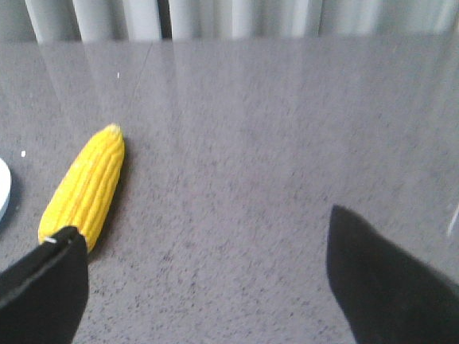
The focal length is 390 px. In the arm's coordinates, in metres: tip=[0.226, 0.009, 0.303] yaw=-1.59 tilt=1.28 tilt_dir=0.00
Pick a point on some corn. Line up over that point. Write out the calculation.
Corn: pixel (79, 204)
Going straight down, the gripper lands: below the picture
Error right in the picture: about -0.124 m
Error up in the picture: about 0.169 m
Picture right, in the arm's axes = (cos(yaw), sin(yaw)) = (cos(-1.59), sin(-1.59)) = (-0.019, -1.000)
Picture up, in the arm's axes = (-sin(yaw), cos(yaw)) = (1.000, -0.019)
Move = error right * picture right + error up * picture up = -0.124 * (-0.019, -1.000) + 0.169 * (1.000, -0.019) = (0.171, 0.121) m
Goal = tip + move = (0.226, 0.009) + (0.171, 0.121) = (0.397, 0.130) m
Length of the move = sqrt(0.171^2 + 0.121^2) = 0.209 m
Lined up to begin with (within 0.02 m)? 0.209 >= 0.02, so no
